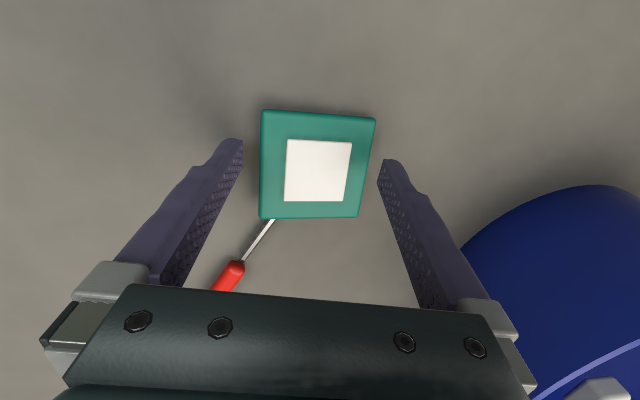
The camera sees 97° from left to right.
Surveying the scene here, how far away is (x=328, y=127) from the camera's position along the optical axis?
166mm

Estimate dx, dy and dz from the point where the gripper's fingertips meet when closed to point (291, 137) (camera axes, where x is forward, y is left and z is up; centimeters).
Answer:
(-0.3, 1.2, 1.4)

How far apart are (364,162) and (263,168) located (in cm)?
6.4

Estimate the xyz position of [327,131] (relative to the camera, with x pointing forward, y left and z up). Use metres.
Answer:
(0.167, -0.004, 0.041)

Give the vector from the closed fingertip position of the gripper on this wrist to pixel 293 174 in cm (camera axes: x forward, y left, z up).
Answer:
(0.5, 1.2, -0.7)

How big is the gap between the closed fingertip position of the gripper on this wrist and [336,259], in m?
0.105

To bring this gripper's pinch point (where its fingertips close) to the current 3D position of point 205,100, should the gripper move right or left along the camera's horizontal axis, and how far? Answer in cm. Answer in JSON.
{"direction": "left", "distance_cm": 5.9}

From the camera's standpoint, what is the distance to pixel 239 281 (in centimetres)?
23.7

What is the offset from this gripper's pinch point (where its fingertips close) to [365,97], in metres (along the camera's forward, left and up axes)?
(0.002, -0.031, 0.039)

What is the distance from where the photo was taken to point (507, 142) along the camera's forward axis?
0.662ft

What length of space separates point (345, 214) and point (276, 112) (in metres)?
0.082

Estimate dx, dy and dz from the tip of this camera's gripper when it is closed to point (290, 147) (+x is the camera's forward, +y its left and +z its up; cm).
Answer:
(-0.3, 1.3, 0.8)

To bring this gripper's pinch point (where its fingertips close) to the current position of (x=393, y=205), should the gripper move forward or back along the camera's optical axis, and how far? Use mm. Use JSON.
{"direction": "back", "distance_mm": 28}

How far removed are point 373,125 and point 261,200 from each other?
0.083 m

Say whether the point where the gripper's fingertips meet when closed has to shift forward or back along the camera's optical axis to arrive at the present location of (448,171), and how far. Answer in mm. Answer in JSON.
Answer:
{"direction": "forward", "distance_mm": 41}

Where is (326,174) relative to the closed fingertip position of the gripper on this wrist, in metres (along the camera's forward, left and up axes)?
(0.010, -0.008, -0.006)

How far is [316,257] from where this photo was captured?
235 mm

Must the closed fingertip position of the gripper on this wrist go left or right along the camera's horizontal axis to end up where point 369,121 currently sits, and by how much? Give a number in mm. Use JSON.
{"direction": "right", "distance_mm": 34}

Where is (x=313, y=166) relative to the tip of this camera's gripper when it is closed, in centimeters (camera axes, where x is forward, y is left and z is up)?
(0.6, 0.0, -0.2)

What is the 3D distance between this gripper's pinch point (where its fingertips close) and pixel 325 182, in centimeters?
1.8
